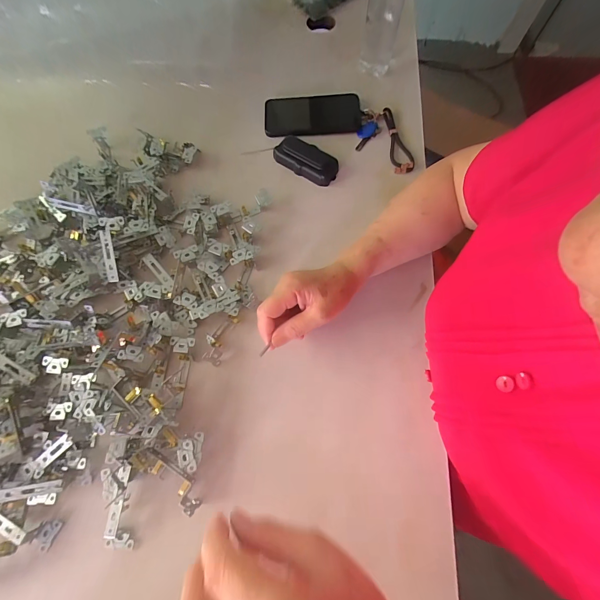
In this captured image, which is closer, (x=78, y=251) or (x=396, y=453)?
(x=396, y=453)

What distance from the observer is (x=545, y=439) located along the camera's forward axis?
19.3 cm

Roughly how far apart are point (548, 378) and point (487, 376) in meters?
0.04

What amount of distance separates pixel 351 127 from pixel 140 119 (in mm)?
388

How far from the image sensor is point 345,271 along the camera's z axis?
365 mm

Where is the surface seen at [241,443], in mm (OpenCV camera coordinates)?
(-73, 178, 364)

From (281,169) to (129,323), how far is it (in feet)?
1.09

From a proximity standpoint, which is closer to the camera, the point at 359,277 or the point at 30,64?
the point at 359,277

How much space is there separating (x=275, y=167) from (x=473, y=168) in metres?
0.29

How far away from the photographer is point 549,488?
185 millimetres

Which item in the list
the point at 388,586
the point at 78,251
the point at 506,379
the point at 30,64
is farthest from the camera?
the point at 30,64

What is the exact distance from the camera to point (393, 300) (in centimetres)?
41.0

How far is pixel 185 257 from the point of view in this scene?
1.339 feet

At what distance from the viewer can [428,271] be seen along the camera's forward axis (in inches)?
16.63

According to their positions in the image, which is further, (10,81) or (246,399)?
(10,81)

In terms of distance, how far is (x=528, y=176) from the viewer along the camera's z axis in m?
0.24

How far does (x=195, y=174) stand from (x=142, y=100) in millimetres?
163

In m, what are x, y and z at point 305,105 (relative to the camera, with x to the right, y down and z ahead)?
(0.011, -0.352, 0.530)

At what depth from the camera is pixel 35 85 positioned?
468mm

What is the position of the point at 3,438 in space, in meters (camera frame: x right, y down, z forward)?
(-0.340, 0.159, 0.337)

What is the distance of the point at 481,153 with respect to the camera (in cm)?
35.1

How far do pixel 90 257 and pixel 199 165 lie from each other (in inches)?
8.81

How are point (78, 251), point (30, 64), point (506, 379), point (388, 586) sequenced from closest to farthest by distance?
1. point (506, 379)
2. point (388, 586)
3. point (78, 251)
4. point (30, 64)
